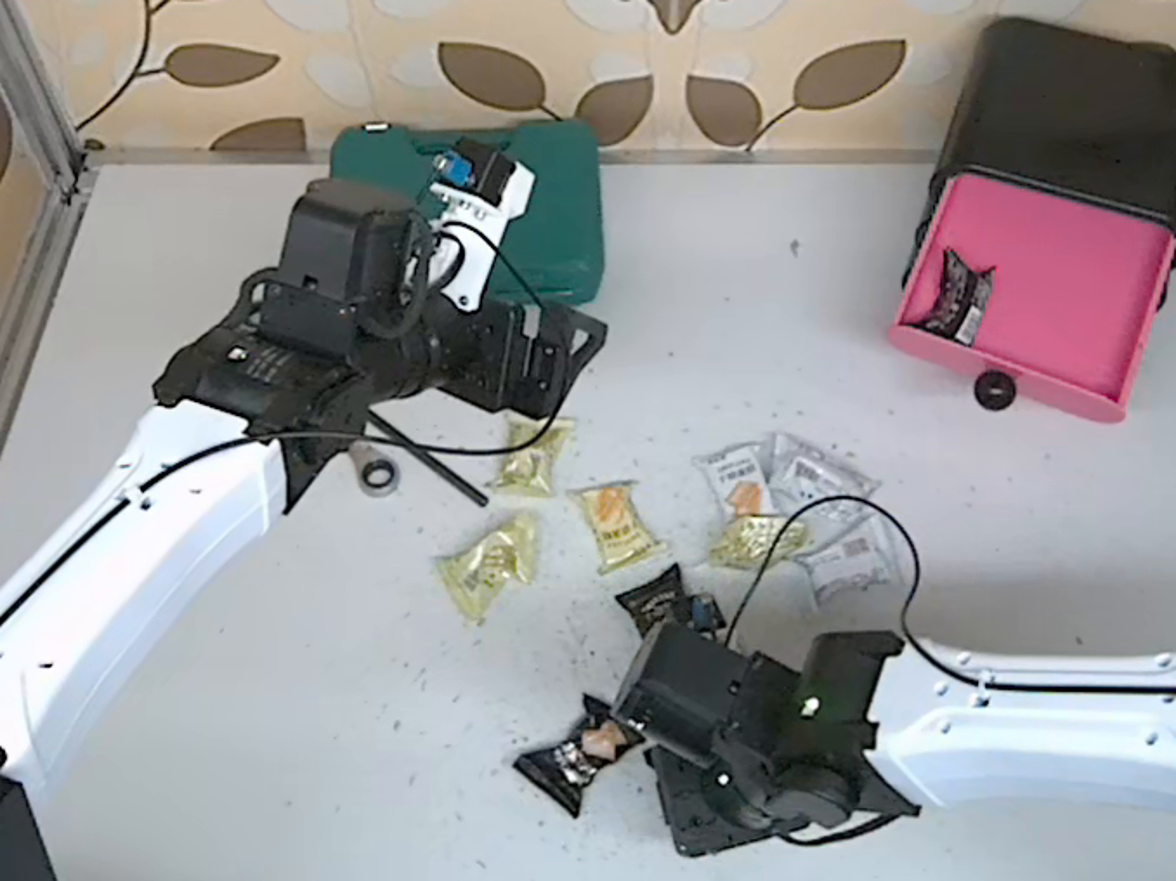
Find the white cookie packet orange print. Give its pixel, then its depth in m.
(739, 474), 0.993 m
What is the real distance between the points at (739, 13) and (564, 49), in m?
0.162
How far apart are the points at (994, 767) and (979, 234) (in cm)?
51.6
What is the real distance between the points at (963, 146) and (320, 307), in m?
0.588
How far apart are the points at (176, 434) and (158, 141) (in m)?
0.766
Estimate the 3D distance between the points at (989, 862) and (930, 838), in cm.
3.9
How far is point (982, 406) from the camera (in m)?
0.932
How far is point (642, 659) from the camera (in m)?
0.682
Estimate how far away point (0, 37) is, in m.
1.141
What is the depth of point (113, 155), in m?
1.271
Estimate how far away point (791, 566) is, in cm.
95.1
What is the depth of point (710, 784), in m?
0.741
